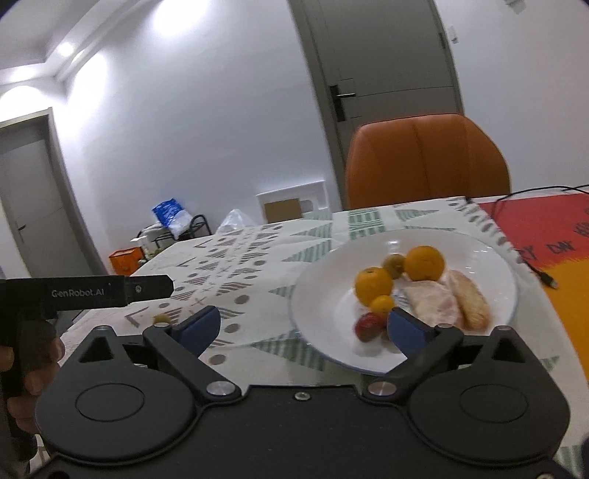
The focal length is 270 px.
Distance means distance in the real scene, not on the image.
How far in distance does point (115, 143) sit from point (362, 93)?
2046 mm

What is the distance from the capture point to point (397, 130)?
70.7cm

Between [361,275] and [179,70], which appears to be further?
[179,70]

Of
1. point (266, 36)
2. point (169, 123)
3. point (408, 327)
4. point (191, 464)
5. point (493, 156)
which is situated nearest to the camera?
point (191, 464)

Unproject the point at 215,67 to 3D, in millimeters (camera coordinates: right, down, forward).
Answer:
(-587, -1187, 1512)

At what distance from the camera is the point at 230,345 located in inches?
10.40

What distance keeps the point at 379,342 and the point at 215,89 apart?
6.192ft

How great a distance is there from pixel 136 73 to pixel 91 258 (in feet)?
5.94

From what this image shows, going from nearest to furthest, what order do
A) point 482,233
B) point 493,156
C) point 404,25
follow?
point 482,233 → point 493,156 → point 404,25

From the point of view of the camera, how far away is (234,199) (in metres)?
1.90

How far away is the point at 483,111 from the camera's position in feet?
3.58

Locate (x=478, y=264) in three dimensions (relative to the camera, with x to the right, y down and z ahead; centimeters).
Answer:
(17.4, 2.1, 23.2)

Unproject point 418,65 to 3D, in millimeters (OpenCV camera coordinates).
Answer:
(693, -1065, 1287)

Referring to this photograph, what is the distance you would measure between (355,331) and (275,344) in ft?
0.26

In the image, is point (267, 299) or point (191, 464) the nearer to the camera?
point (191, 464)

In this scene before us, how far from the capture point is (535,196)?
1.298ft

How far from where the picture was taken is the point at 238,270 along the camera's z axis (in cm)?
40.8

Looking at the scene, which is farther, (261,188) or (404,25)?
(261,188)

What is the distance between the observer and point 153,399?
47mm

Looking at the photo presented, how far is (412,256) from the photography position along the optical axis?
25.9cm

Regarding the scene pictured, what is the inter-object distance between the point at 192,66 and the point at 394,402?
2.10 m

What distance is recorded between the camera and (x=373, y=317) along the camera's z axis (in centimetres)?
21.8

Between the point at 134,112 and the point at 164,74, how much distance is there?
1.387ft
